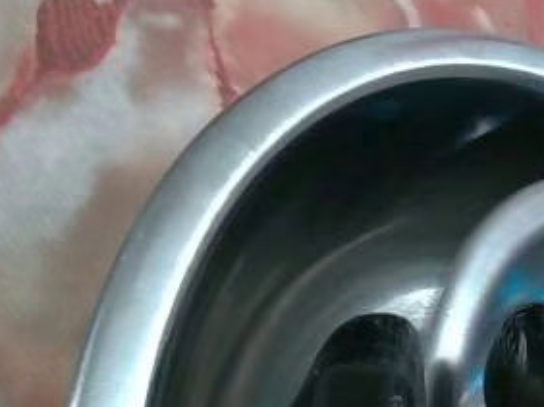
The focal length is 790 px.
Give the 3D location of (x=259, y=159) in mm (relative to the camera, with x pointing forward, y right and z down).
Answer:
(119, -2, -6)

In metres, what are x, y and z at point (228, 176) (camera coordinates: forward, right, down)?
(0.116, -0.006, -0.004)

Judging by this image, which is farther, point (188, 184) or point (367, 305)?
point (367, 305)

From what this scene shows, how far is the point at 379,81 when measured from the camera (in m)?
0.134

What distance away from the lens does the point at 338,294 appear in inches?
6.00

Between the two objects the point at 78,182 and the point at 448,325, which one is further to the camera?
the point at 78,182

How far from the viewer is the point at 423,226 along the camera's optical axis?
0.156m

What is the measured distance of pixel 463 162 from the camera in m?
0.151

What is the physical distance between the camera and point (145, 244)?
0.110 metres

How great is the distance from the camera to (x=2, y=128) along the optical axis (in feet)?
0.463

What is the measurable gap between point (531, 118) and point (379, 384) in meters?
0.090

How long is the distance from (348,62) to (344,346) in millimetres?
63

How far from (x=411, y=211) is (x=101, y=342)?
7.3 centimetres

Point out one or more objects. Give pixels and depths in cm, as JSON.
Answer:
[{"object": "larger steel bowl", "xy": [141, 382], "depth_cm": 10.0}]

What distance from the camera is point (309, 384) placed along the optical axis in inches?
3.17

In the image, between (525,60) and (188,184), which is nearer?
(188,184)

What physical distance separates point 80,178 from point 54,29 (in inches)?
1.25

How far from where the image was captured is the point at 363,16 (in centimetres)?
20.2
